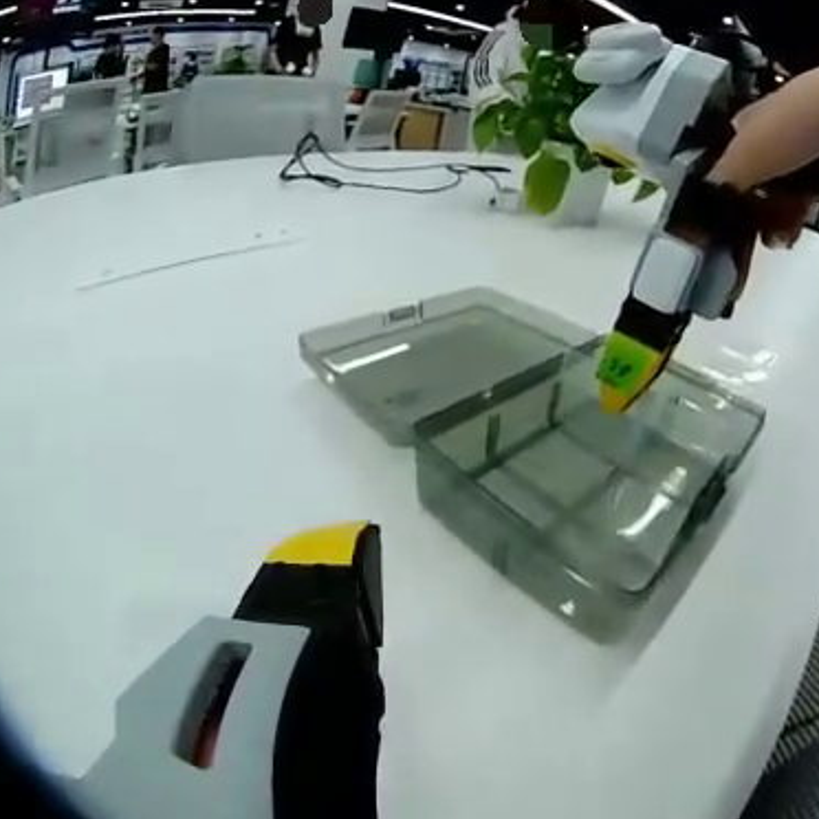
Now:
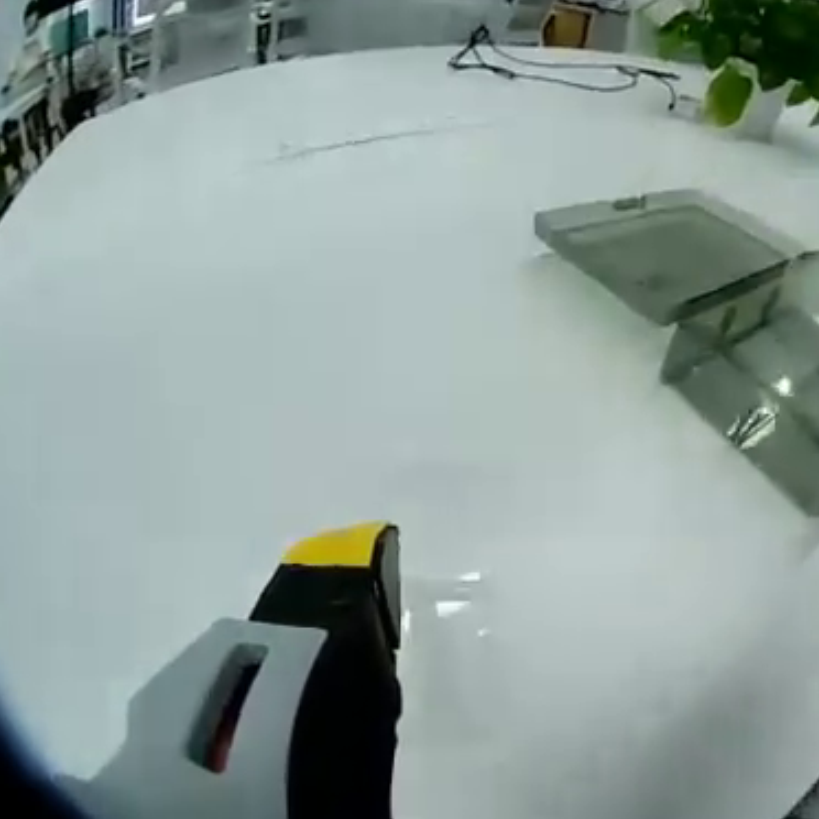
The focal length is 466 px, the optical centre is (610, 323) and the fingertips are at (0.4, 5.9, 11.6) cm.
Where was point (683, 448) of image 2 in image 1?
[444, 584]
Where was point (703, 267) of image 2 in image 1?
[467, 375]
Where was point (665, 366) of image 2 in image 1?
[421, 491]
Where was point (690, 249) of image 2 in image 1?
[461, 355]
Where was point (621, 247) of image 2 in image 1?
[382, 363]
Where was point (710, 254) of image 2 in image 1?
[483, 357]
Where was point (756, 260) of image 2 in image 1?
[527, 359]
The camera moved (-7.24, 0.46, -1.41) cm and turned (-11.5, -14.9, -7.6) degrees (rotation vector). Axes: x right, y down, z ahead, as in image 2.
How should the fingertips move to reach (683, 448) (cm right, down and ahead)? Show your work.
In image 1: (444, 584)
Lens distortion: too large to triangulate
Estimated depth ≈ 21.7 cm
Right of the camera ≈ 3.5 cm
Down from the camera ≈ 6.0 cm
Offset = (right, down, depth) - fingertips = (3.5, 6.0, 21.7) - (0.4, 5.9, 11.6) = (3.1, 0.1, 10.1) cm
Between the fingers? no
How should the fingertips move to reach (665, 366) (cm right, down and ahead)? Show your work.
In image 1: (421, 491)
Lens distortion: too large to triangulate
Estimated depth ≈ 24.5 cm
Right of the camera = (x - centre x) × depth / focal length = (665 - 610) × 24.5 / 466 = 2.9 cm
Down from the camera = (y - centre y) × depth / focal length = (366 - 323) × 24.5 / 466 = 2.3 cm
Offset = (right, down, depth) - fingertips = (2.9, 2.3, 24.5) - (0.4, 5.9, 11.6) = (2.5, -3.6, 12.9) cm
Between the fingers? no
